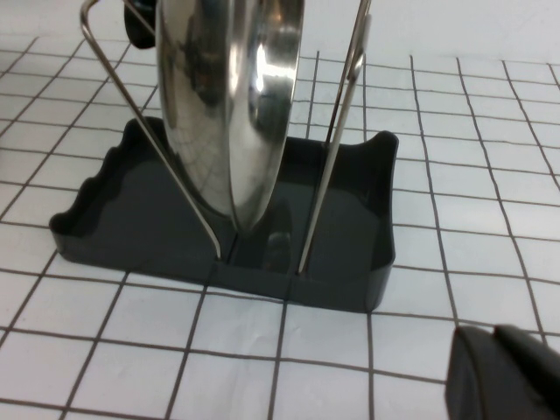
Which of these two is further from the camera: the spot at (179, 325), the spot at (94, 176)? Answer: the spot at (94, 176)
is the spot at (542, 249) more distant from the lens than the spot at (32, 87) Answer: no
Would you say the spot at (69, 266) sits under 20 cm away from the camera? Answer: no
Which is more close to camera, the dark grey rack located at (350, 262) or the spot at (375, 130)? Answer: the dark grey rack located at (350, 262)
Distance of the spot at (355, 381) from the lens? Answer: 29.5 cm
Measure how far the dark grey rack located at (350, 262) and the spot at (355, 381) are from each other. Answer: 8.9 cm
